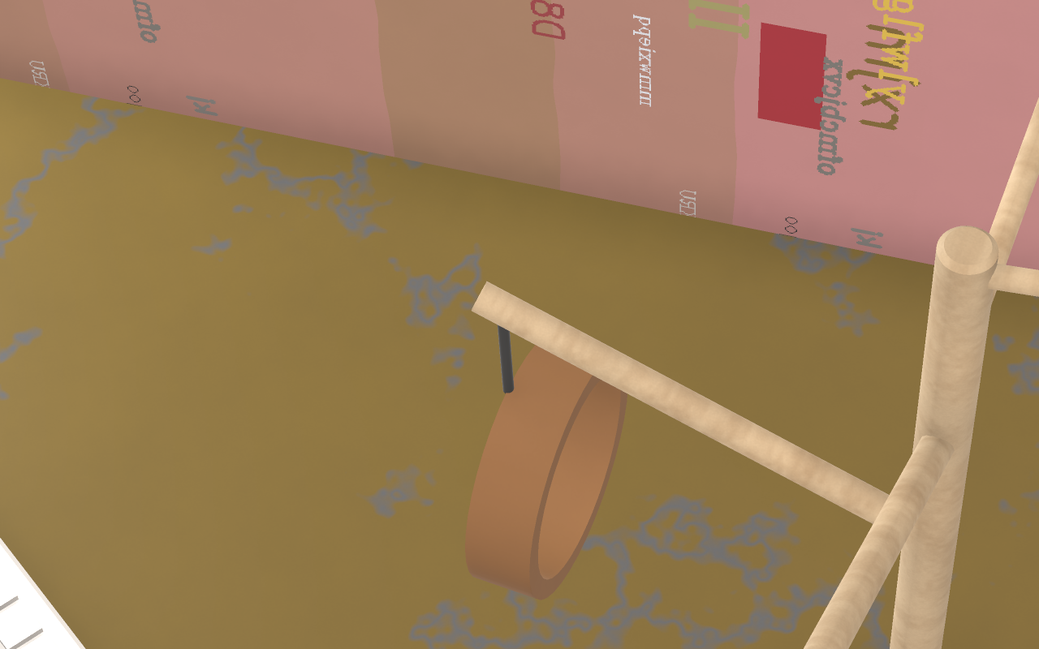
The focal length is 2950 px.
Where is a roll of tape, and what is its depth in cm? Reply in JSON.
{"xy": [530, 472], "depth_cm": 99.3}
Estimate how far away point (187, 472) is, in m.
1.23
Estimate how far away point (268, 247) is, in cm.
130.0
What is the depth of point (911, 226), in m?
1.26
